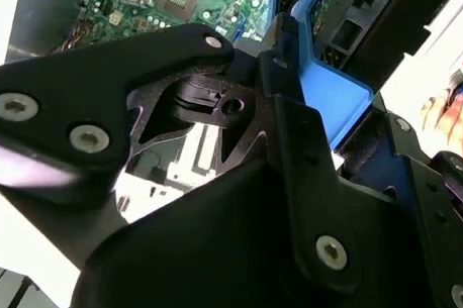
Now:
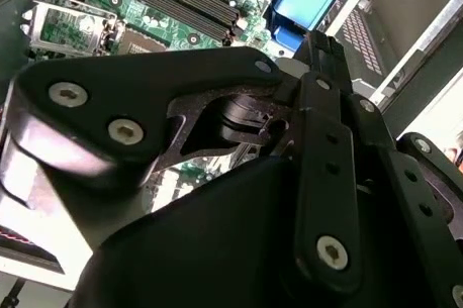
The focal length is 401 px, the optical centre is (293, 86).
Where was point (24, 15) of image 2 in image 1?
out of view
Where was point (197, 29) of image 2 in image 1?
out of view
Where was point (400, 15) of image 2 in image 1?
out of view
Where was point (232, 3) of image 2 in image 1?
out of view
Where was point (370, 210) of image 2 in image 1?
on the gripper
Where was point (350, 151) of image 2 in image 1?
on the gripper
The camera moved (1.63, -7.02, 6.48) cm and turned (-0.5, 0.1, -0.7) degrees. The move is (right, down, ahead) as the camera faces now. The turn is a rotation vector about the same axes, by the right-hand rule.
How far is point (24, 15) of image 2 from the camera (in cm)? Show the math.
Same point in image 1: out of view, so can't triangulate
Estimated depth ≈ 32.6 cm
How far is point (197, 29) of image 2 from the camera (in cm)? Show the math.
Same point in image 1: out of view, so can't triangulate
Estimated depth ≈ 35.8 cm
